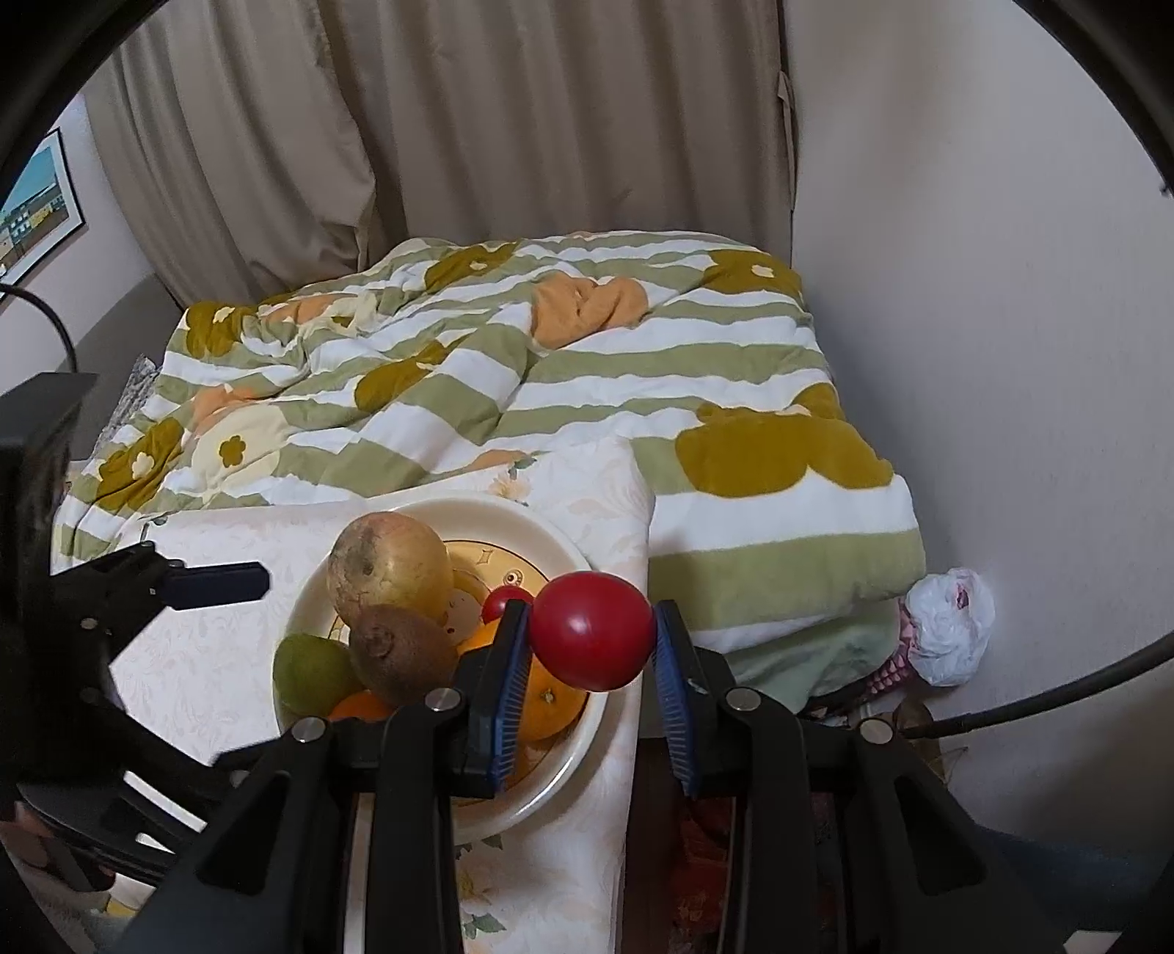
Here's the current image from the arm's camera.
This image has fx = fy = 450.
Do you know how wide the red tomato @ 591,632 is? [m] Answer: Close to 0.030 m.
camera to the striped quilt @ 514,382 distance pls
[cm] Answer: Maybe 67.7 cm.
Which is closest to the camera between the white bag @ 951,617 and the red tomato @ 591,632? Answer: The red tomato.
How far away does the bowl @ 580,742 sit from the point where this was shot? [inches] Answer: It's about 6.8 in away.
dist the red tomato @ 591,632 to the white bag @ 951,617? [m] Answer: Approximately 0.592 m.
